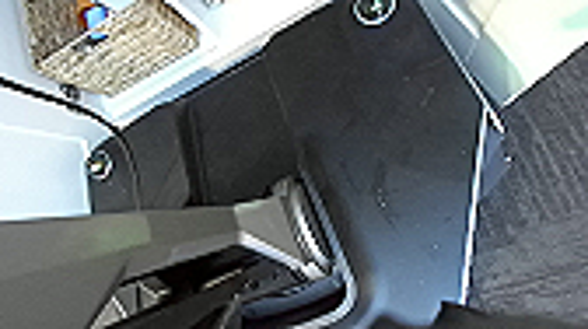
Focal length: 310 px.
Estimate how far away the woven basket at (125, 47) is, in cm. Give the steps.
Real size ≈ 35.1 cm
Edge pixels: (33, 47), (194, 47)
Size in the image = 194 - 33 = 161 px
Depth = focal length * real size / size in the image = 310 * 35.1 / 161 = 67.6 cm
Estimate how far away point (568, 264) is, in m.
0.545
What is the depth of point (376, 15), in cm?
42.1
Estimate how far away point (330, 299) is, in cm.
39.9
